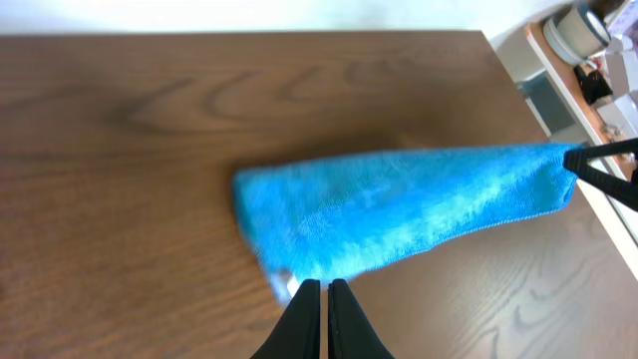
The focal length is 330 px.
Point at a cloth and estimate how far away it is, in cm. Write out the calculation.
Position in the image: (340, 214)
Opposite edges: (242, 231), (573, 186)
Span in pixels = √((573 − 242)² + (231 − 186)²) = 334 px
Physical span ≈ 31.4 cm
Depth = focal length × physical span / span in pixels = 330 × 31.4 / 334 = 31.0 cm
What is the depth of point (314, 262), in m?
0.33
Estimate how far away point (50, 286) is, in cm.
25.0
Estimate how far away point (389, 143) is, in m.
0.51
